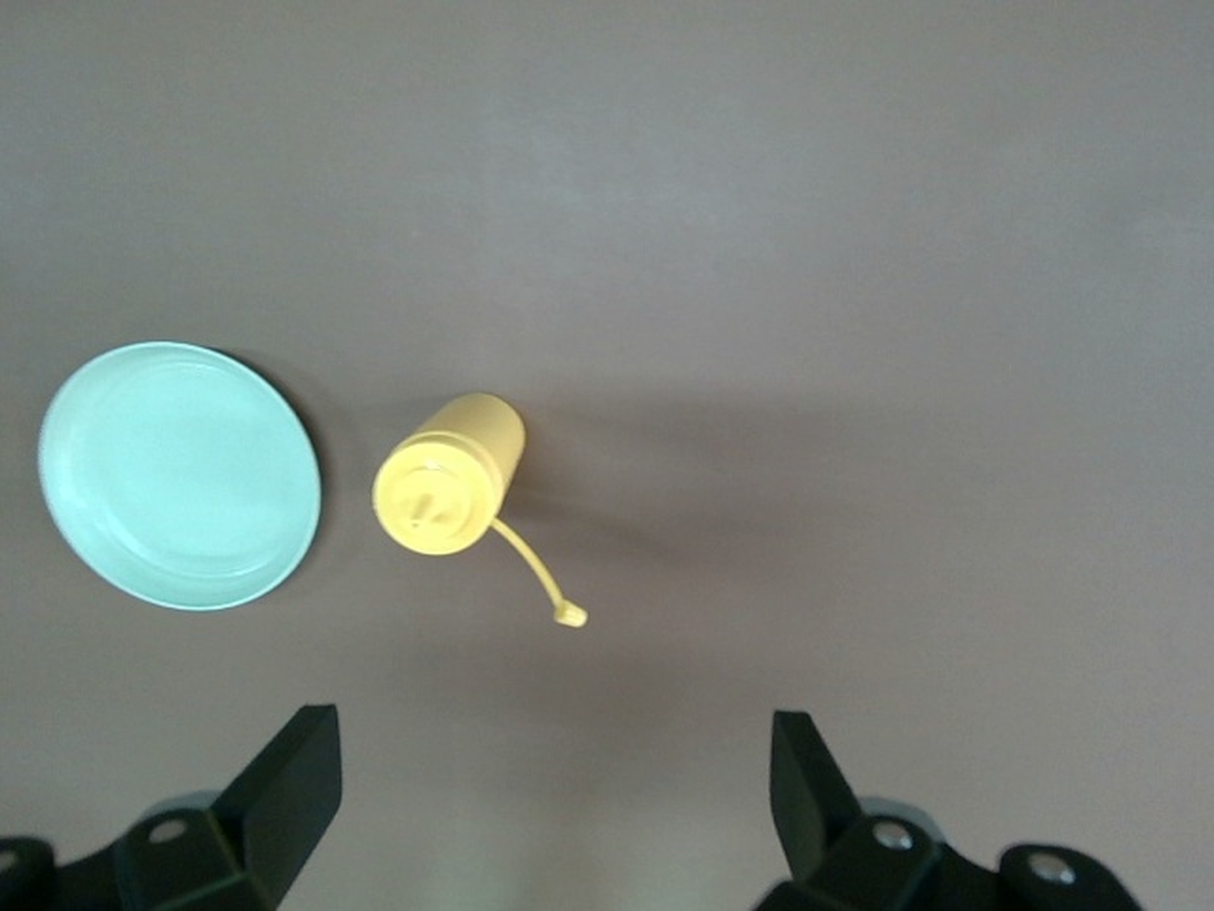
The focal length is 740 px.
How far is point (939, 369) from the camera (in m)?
0.524
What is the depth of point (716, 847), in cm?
62.2
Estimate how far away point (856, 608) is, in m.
0.568
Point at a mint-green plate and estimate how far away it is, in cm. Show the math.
Location: (179, 473)
Opposite edges: (40, 476), (317, 476)
Apparent size = 317 - 40 = 277 px
Physical size ≈ 19.6 cm
Depth = focal length × physical size / apparent size = 740 × 19.6 / 277 = 52.4 cm
